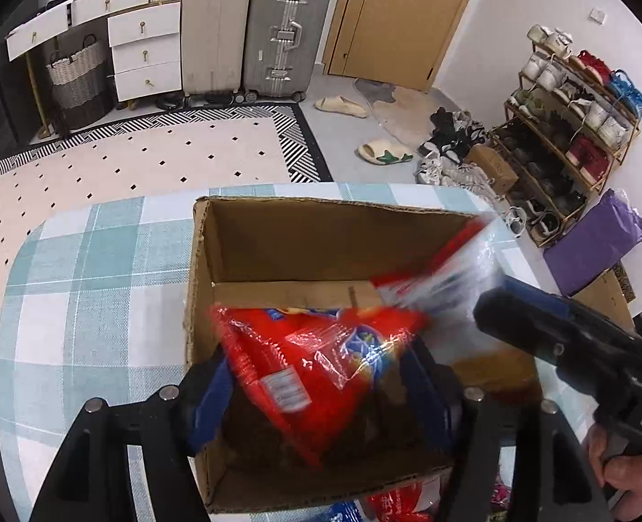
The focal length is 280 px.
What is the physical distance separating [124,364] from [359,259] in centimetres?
21.6

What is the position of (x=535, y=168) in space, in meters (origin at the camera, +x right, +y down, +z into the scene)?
(1.104, -0.482, 1.071)

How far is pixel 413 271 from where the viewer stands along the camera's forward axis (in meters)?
0.248

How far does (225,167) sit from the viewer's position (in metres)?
0.954

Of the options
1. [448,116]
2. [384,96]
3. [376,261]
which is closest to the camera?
[376,261]

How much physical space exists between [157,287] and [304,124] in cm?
119.5

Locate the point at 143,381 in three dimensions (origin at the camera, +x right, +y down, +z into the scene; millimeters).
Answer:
(-142, 96, 176)

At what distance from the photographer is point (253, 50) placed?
3.345 ft

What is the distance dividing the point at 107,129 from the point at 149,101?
0.285 meters

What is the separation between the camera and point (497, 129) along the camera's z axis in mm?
1282

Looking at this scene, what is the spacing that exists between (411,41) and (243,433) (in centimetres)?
235.8

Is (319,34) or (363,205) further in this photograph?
(319,34)

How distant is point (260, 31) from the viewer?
0.938 m

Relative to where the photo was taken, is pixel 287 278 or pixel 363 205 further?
pixel 287 278

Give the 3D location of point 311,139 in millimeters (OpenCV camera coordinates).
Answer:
(-43, -532, 1148)

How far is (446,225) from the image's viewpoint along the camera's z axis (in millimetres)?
195

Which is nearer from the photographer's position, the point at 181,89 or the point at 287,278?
the point at 287,278

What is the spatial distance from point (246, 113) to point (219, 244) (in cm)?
125.5

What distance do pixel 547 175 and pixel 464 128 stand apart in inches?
23.55

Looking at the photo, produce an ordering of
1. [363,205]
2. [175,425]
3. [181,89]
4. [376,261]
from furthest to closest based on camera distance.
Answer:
[181,89], [376,261], [363,205], [175,425]

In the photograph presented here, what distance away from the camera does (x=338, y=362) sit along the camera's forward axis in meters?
0.121

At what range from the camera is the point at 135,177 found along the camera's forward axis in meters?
0.850

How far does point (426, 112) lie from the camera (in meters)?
1.671
